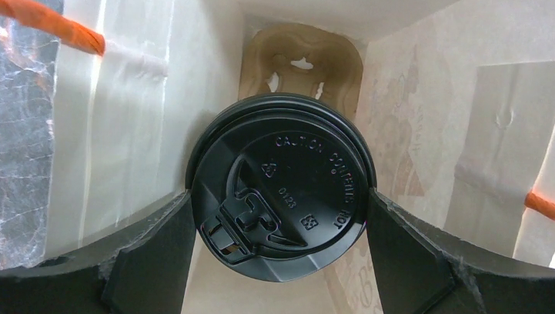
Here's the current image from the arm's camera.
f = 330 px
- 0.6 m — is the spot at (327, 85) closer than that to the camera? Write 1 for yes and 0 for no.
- 1
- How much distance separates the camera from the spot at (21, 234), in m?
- 0.247 m
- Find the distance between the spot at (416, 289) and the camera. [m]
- 0.088 m
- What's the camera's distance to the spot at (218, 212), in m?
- 0.143 m
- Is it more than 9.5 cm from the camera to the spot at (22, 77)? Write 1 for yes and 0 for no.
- 1
